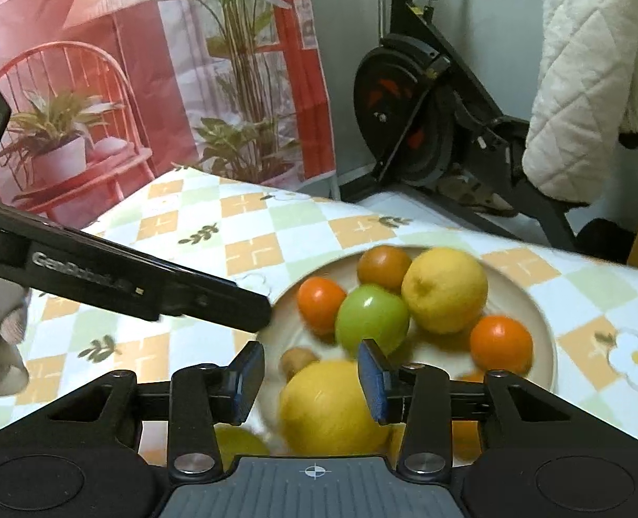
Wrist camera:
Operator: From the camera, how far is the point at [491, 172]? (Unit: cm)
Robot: 95.9 cm
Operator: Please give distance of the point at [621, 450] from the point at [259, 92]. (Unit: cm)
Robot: 102.6 cm
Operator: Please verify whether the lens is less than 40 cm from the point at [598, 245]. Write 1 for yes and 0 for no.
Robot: 0
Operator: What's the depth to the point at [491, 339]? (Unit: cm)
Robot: 21.8 cm
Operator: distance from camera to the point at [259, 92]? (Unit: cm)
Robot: 93.9 cm
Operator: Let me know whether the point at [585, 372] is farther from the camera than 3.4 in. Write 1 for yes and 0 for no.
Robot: 1
